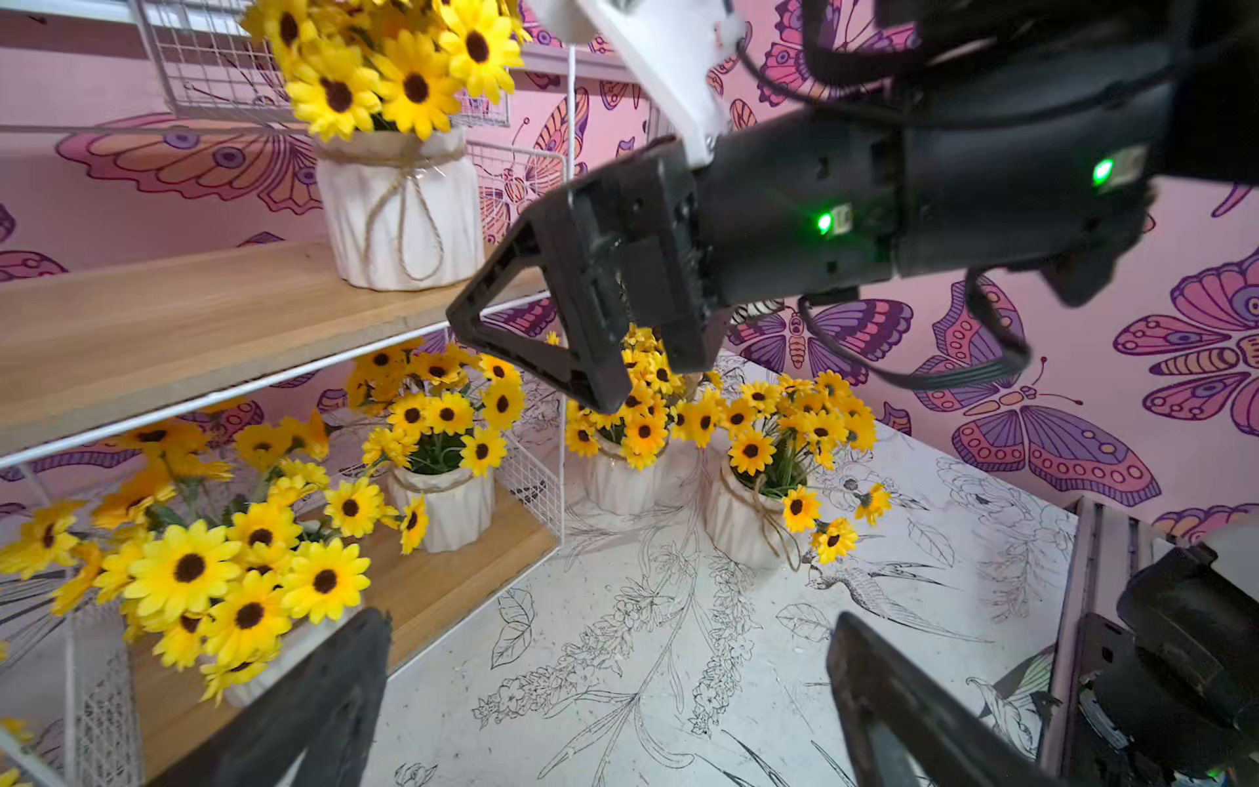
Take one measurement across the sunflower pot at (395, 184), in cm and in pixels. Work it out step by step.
True size ≈ 8.3 cm
Edge pixels: (325, 217), (478, 201)
Apparent size = √((478 − 325)² + (217 − 201)²) = 154 px
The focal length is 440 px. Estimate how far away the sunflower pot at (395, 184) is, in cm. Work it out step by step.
Distance from the camera = focal length × true size ÷ apparent size = 440 × 8.3 ÷ 154 = 23.7 cm
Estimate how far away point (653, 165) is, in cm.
11.9
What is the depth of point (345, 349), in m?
0.220
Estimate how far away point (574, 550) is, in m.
0.427
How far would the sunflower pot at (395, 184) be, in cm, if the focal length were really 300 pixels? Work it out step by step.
Distance from the camera = focal length × true size ÷ apparent size = 300 × 8.3 ÷ 154 = 16.2 cm
